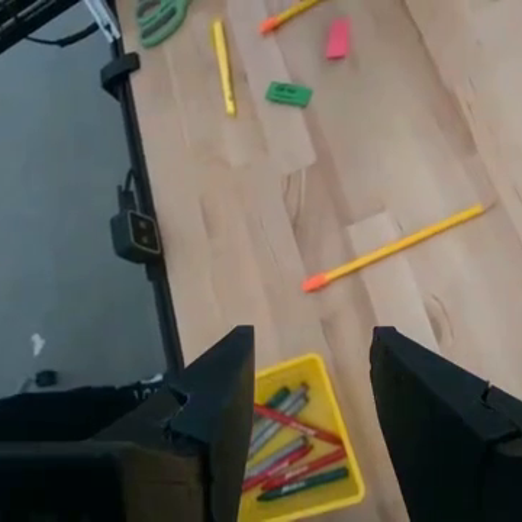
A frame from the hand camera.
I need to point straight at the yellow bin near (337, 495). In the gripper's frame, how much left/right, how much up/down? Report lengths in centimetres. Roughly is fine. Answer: 4 cm to the right, then 24 cm down
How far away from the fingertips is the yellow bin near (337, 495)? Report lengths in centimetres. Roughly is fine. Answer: 31 cm
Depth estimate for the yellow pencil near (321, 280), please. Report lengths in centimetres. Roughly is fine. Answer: 44 cm
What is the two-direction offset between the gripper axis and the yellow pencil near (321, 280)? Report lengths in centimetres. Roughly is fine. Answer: 3 cm to the right, then 11 cm down
